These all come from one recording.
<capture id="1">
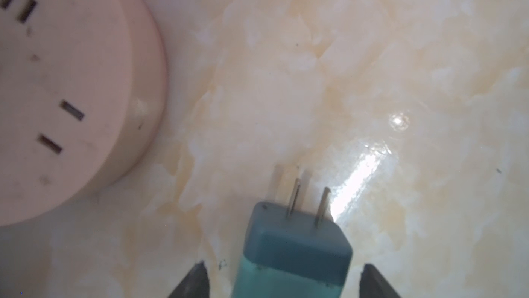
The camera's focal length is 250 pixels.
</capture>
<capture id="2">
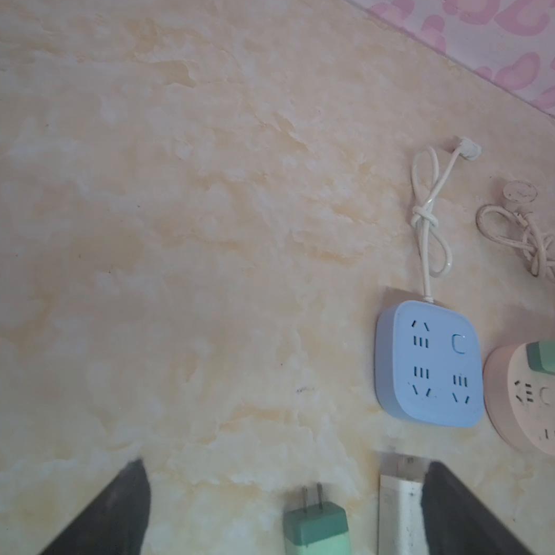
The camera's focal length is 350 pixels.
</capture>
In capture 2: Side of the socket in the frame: right.
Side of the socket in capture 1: left.
